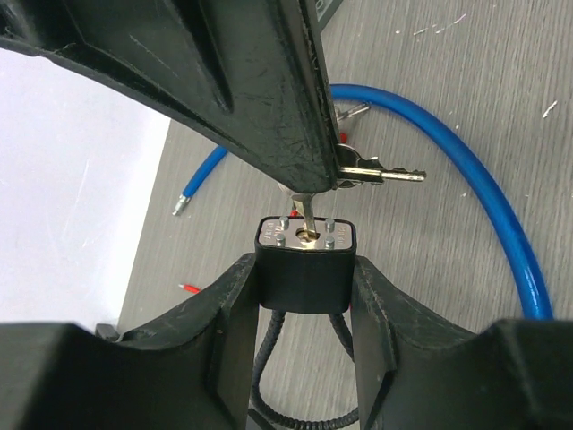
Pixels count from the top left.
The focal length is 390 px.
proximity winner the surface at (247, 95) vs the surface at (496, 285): surface at (247, 95)
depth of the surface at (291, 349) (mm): 300
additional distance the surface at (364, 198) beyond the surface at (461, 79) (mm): 38
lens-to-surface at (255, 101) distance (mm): 103
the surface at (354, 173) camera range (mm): 116
